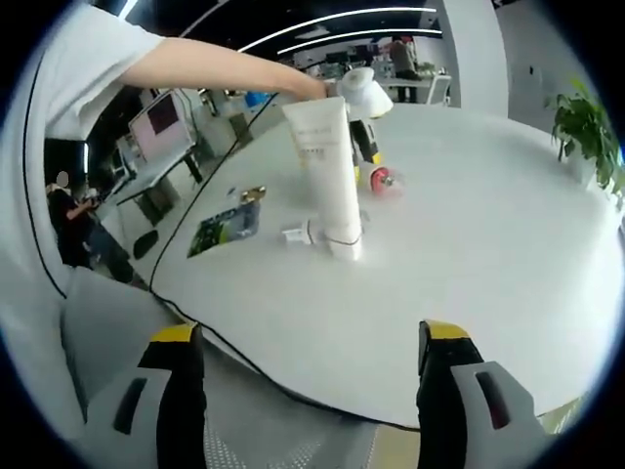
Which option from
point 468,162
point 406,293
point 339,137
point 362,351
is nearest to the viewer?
point 339,137

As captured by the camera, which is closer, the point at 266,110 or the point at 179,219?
the point at 179,219

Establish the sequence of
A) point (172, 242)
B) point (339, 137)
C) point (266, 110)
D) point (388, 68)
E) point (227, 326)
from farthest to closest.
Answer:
1. point (388, 68)
2. point (266, 110)
3. point (172, 242)
4. point (227, 326)
5. point (339, 137)

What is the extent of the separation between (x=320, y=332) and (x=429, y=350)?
0.472 ft

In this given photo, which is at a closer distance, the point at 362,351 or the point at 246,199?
the point at 362,351

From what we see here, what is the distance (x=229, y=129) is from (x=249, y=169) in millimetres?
3424

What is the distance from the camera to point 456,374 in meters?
0.050

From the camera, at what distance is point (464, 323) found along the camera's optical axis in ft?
0.509

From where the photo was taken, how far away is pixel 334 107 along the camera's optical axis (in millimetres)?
138

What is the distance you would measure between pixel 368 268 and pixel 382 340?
92mm

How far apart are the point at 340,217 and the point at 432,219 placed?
15.8 centimetres

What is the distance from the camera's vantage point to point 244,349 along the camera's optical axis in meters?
0.203

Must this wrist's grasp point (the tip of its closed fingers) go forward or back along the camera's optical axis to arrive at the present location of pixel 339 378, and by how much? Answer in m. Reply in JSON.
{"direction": "forward", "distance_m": 0.032}

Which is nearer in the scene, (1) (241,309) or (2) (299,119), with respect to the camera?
(2) (299,119)

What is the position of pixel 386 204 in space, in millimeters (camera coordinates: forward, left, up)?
(315, -123, 49)

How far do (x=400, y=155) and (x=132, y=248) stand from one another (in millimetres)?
819

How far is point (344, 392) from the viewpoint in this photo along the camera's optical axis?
149 millimetres

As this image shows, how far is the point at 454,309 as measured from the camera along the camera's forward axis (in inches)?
6.71

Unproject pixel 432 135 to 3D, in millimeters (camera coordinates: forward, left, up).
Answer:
(482, -363, 296)

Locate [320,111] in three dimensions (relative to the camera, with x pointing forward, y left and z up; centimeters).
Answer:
(14.6, -0.9, 10.0)

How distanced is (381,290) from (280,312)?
0.388 ft

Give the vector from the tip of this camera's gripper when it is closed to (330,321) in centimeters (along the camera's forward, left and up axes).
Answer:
(7.9, -1.1, -3.7)

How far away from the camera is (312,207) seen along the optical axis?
0.358 metres

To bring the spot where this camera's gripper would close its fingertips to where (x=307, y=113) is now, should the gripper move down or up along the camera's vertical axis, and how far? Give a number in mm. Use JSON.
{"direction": "up", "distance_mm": 157}

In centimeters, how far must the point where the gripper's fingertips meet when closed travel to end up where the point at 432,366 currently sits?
7.6

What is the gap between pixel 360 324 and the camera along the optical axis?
195 mm

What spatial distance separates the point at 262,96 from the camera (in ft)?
8.437
